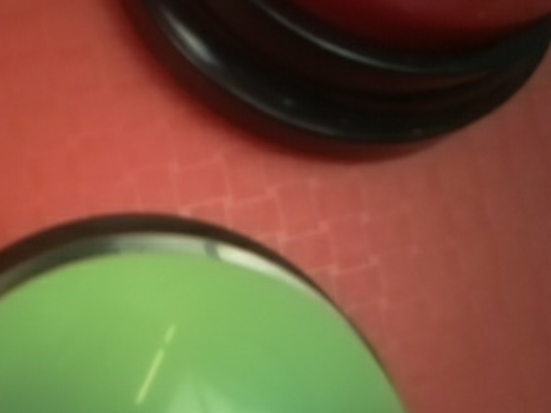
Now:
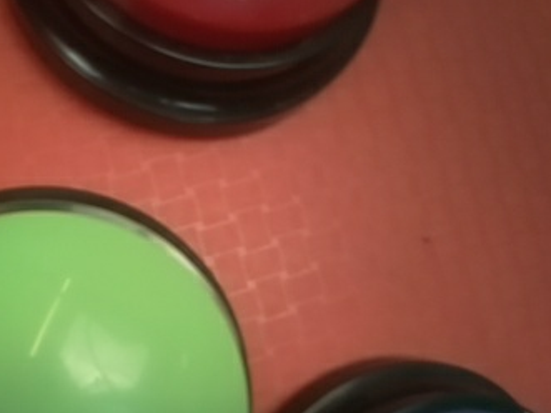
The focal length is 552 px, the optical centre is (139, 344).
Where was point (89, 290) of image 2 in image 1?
[224, 365]
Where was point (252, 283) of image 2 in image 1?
[395, 344]
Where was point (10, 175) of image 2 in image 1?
[104, 196]
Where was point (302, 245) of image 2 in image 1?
[457, 298]
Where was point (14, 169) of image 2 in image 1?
[109, 188]
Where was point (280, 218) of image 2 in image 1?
[433, 264]
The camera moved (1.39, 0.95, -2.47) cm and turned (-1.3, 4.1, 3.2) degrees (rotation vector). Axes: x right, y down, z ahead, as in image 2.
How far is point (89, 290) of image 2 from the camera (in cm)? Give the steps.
In image 1: (224, 365)
Lens distortion: small
Corrected for the turn = (224, 365) rotated by (1.3, -4.1, -3.2) degrees = (185, 349)
Parallax in x = 185 − 89 = 96 px
Pixels from centre = 185 − 139 = 46 px
Depth = (focal length × move right − pixels from centre × move ahead) / parallax = (552 × 1.39 − 46 × (-2.47)) / 96 = (767.28 − (-113.62)) / 96 = 880.9 / 96 = 9.2 cm
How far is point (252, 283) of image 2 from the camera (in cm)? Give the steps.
In image 1: (395, 344)
Lens distortion: small
Corrected for the turn = (395, 344) rotated by (1.3, -4.1, -3.2) degrees = (348, 319)
Parallax in x = 348 − 252 = 96 px
Pixels from centre = 348 − 139 = 209 px
Depth = (focal length × move right − pixels from centre × move ahead) / parallax = (552 × 1.39 − 209 × (-2.47)) / 96 = (767.28 − (-516.23)) / 96 = 1283.51 / 96 = 13.4 cm
